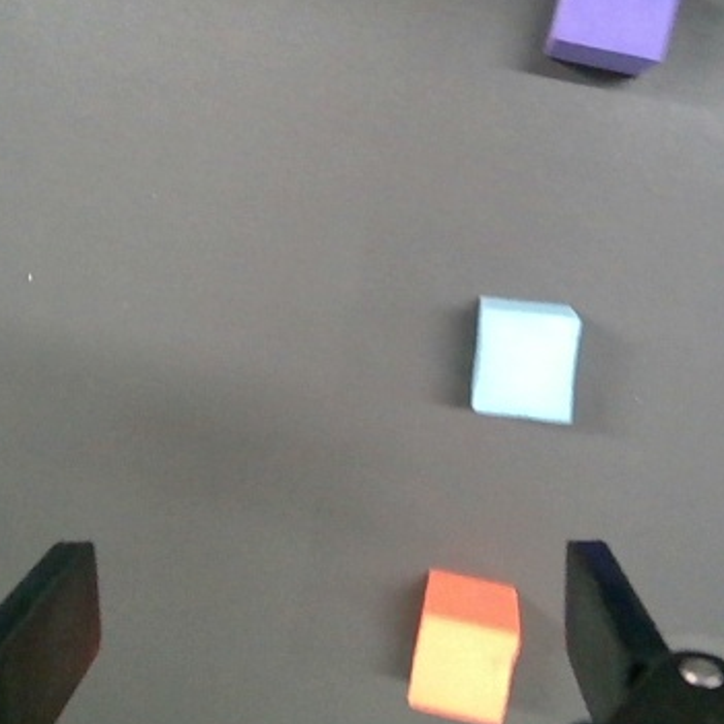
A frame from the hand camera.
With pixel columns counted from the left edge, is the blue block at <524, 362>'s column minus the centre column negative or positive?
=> positive
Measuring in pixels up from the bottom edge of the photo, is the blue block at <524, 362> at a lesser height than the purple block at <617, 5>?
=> yes
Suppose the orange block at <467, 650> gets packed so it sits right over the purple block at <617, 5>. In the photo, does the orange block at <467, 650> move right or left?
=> right
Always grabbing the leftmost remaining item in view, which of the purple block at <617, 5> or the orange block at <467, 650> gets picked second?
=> the purple block
